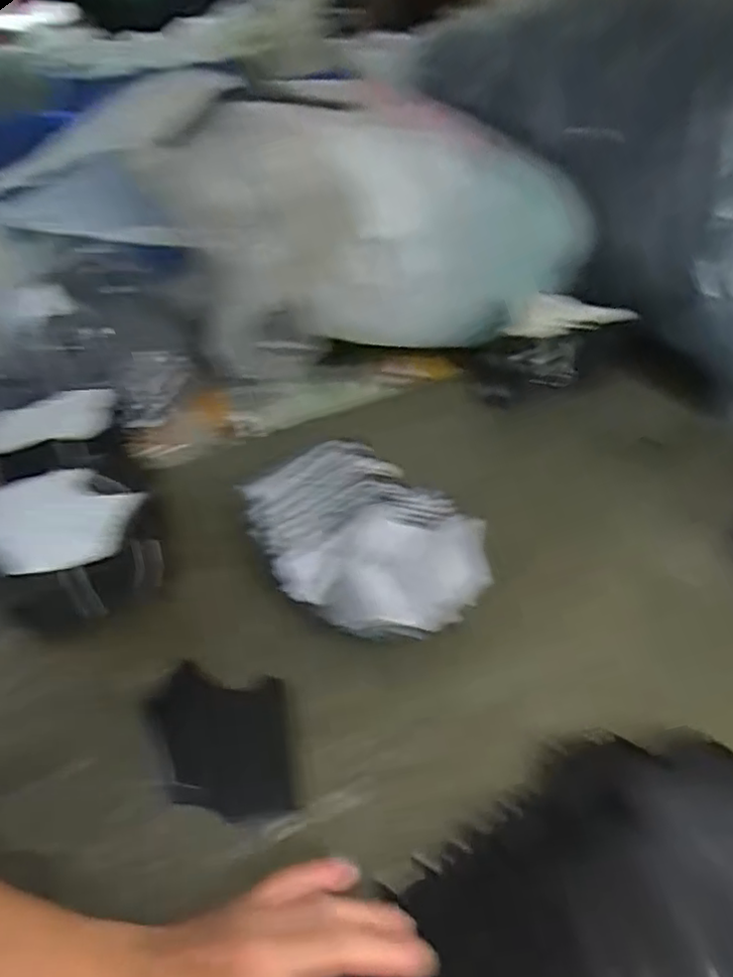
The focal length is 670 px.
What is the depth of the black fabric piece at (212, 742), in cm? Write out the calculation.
Edge pixels: (192, 661), (192, 807)
True span ≈ 10.4 cm
Span in the image = 807 - 661 = 146 px
Depth = focal length * true span / span in the image = 670 * 10.4 / 146 = 47.7 cm
